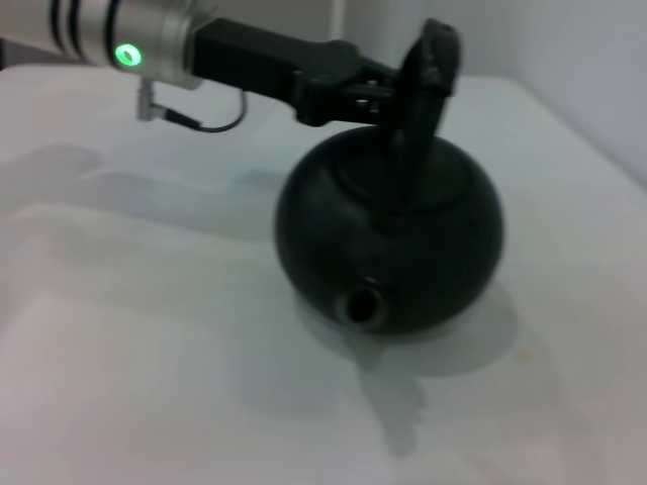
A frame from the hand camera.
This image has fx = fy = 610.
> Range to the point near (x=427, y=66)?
27 cm
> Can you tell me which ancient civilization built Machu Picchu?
The Inca
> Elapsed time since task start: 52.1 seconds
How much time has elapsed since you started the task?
52.1 seconds
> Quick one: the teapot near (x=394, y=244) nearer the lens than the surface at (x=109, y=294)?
yes
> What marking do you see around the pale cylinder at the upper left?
It has dark bands running around it.
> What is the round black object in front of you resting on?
On a white surface
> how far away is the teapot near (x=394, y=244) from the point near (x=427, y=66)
8 cm
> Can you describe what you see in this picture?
A robot arm with a black gripper reaches over a round black teapot on a white surface, with its spout facing the camera.
